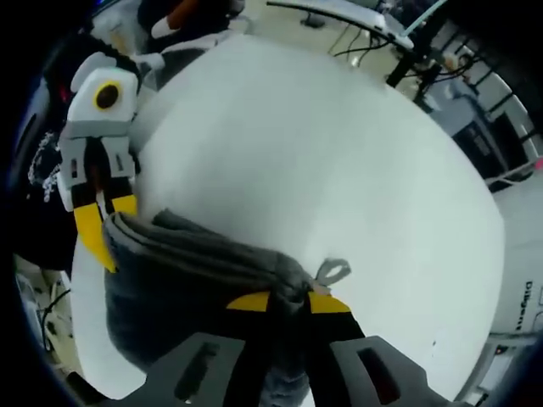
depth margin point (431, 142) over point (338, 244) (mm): 80
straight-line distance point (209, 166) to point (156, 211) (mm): 76
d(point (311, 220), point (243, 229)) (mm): 68
